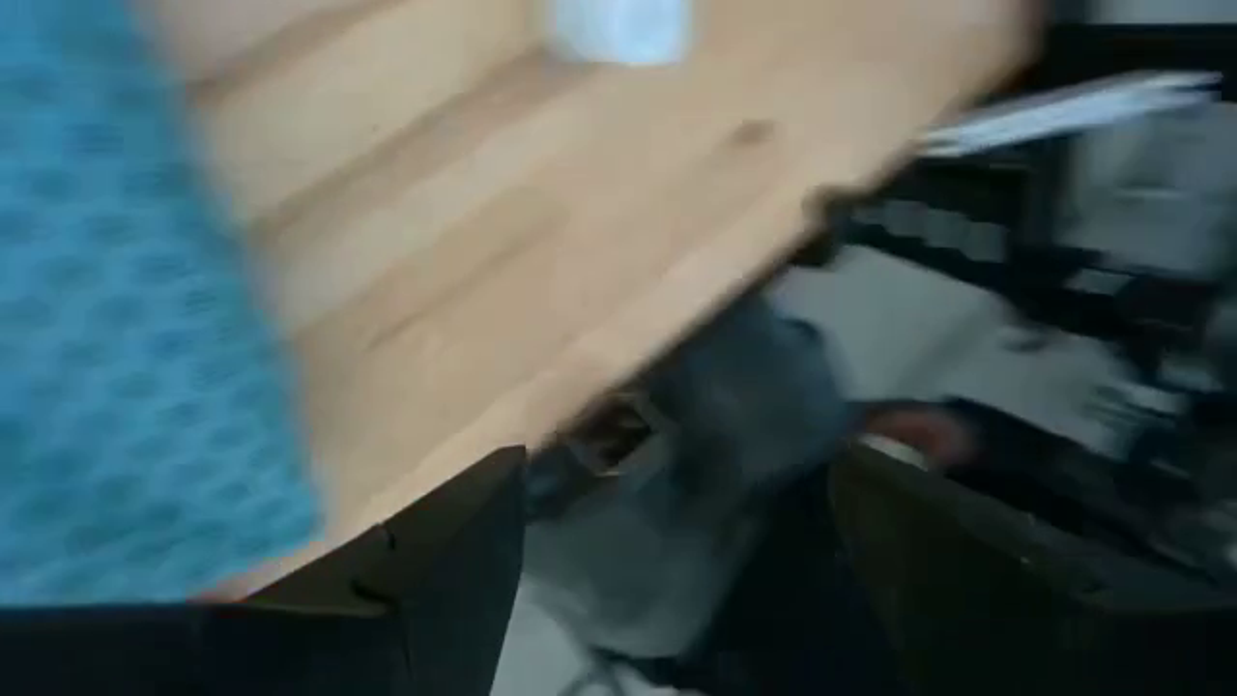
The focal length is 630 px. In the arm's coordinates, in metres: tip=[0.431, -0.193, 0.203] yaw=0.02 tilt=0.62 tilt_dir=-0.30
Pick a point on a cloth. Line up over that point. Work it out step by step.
Cloth: pixel (178, 341)
Spot straight below the gripper: (372, 197)
Error right in the image ≈ -0.075 m
Error up in the image ≈ -0.021 m
Image right, in the arm's axes = (cos(yaw), sin(yaw)) = (cos(0.02), sin(0.02)) = (1.000, 0.020)
Image up, in the arm's axes = (-sin(yaw), cos(yaw)) = (-0.020, 1.000)
Move = error right · image right + error up · image up = -0.075 · (1.000, 0.020) + (-0.021) · (-0.020, 1.000) = (-0.075, -0.023) m
New position = tip + move = (0.431, -0.193) + (-0.075, -0.023) = (0.356, -0.216) m
Length of the move = √((-0.075)² + (-0.023)²) = 0.078 m
Lined up already (within 0.02 m)? 0.078 ≥ 0.02, so no
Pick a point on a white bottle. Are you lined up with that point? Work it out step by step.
White bottle: pixel (629, 31)
Spot straight below the gripper: (372, 197)
Error right in the image ≈ 0.090 m
Error up in the image ≈ 0.058 m
Image right, in the arm's axes = (cos(yaw), sin(yaw)) = (cos(0.02), sin(0.02)) = (1.000, 0.020)
Image up, in the arm's axes = (-sin(yaw), cos(yaw)) = (-0.020, 1.000)
Move = error right · image right + error up · image up = 0.090 · (1.000, 0.020) + 0.058 · (-0.020, 1.000) = (0.089, 0.060) m
New position = tip + move = (0.431, -0.193) + (0.089, 0.060) = (0.520, -0.133) m
Length of the move = √(0.089² + 0.060²) = 0.107 m
Lined up (within 0.02 m)? 0.107 ≥ 0.02, so no
